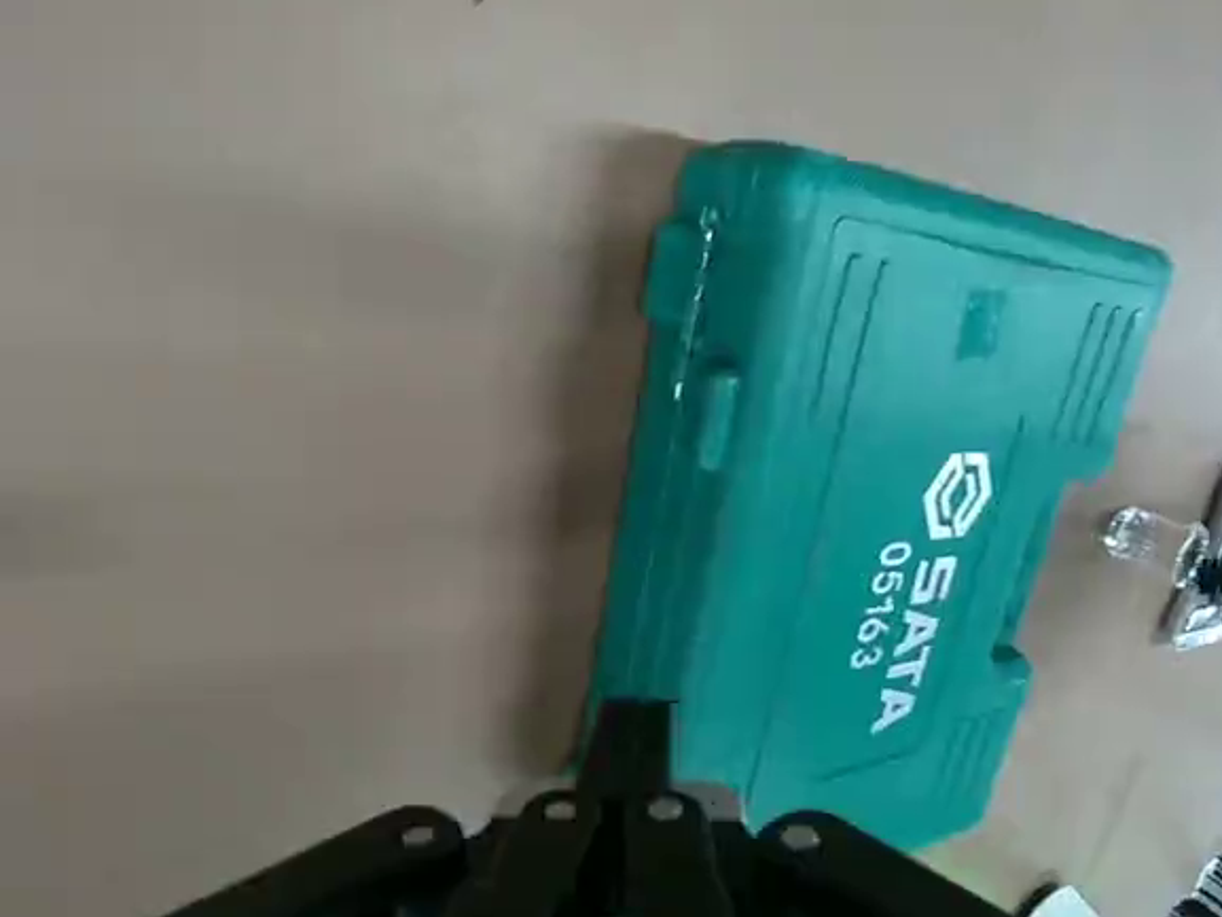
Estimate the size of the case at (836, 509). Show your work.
Actual span ~ 26.4 cm
Endpoints: (748, 807), (934, 184)
Span in the image = sqrt((934 - 748)**2 + (807 - 184)**2) = 650 px
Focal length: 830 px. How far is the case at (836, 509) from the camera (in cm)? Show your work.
Distance = focal length * actual span / span in the image = 830 * 26.4 / 650 = 33.7 cm
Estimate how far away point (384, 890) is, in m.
0.10
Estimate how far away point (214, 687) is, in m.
0.28
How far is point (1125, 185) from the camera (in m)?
0.51
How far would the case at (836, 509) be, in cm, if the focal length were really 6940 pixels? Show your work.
Distance = focal length * actual span / span in the image = 6940 * 26.4 / 650 = 281.9 cm
